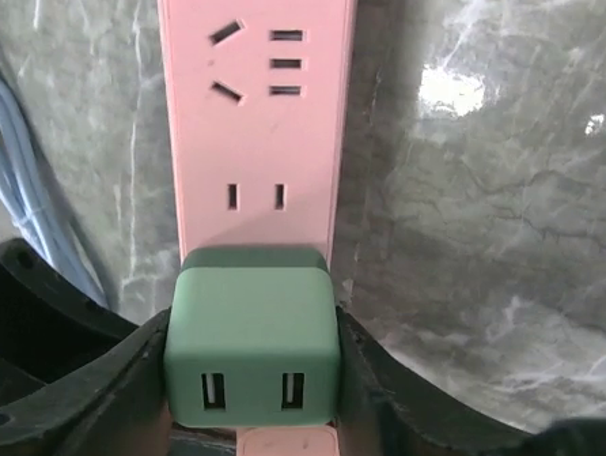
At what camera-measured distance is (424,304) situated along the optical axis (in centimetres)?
17.4

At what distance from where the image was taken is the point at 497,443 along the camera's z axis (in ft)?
0.211

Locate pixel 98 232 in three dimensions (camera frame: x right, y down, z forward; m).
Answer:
(-0.124, 0.002, 0.316)

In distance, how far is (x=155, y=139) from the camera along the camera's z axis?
0.232 m

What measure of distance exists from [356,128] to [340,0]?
0.048 metres

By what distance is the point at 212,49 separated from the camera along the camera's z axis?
0.401 ft

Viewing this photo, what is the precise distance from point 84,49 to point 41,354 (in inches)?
5.31

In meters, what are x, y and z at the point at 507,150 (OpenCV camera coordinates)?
(0.050, -0.019, 0.135)

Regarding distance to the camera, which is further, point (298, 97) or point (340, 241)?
point (340, 241)

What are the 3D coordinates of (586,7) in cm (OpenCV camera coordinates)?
(5.7, -4.4, 11.2)

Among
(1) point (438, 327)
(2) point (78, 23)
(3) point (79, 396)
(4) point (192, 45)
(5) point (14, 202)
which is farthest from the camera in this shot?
(5) point (14, 202)

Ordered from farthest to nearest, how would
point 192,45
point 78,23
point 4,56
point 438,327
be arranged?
point 4,56 > point 78,23 > point 438,327 > point 192,45

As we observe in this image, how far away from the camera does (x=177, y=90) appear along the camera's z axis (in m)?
0.126

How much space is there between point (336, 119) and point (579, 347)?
0.293 ft

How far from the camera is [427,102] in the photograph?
0.469 feet

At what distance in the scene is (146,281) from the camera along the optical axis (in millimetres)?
302

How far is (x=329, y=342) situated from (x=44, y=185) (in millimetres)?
285

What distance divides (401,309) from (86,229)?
22.3 centimetres

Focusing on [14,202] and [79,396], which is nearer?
[79,396]

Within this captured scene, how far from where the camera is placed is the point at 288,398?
0.401 ft

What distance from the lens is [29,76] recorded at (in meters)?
0.286

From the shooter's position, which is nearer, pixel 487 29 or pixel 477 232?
pixel 487 29

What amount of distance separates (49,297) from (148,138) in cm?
8.2
